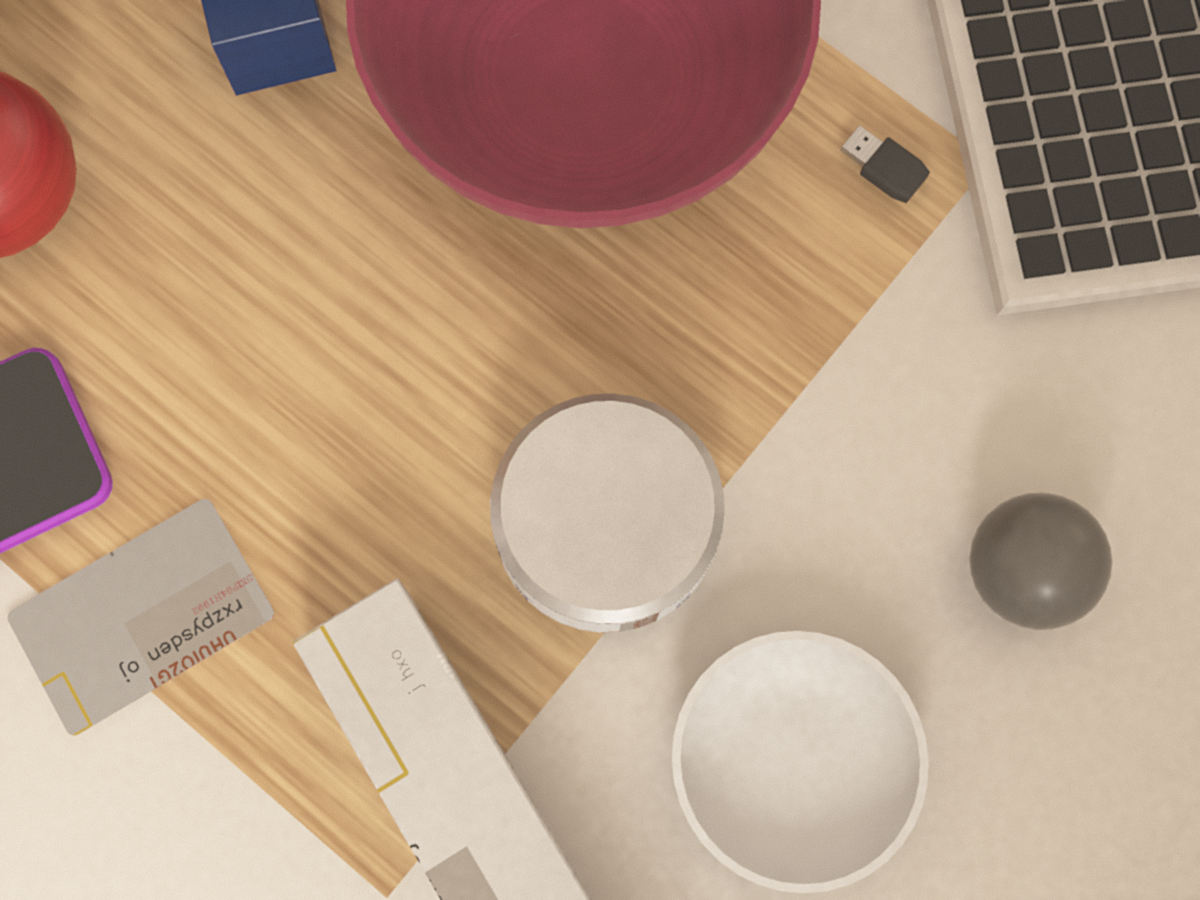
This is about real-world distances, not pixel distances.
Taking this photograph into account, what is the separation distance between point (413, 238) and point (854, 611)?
227 mm

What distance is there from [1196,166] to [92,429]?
0.446 m

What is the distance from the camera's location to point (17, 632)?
0.558 metres

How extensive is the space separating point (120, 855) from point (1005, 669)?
332mm

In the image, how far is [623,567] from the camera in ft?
1.747

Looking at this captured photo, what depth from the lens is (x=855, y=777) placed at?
547 mm

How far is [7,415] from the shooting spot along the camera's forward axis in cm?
57.0

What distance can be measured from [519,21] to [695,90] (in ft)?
0.258

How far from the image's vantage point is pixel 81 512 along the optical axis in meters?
0.566

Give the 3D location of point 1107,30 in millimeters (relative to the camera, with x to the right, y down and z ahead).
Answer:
(206, -171, 609)

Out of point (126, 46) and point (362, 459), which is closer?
point (362, 459)

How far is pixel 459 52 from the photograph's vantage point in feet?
1.998

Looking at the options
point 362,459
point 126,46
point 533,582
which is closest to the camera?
point 533,582

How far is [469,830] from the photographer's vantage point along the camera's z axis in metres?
0.509

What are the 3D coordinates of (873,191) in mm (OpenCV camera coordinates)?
(111, -105, 606)

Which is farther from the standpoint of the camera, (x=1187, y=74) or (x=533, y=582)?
(x=1187, y=74)

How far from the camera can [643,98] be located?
0.610 m

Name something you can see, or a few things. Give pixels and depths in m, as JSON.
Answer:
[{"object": "ball", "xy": [1040, 561], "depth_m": 0.522}, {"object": "bowl", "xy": [800, 762], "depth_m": 0.548}]
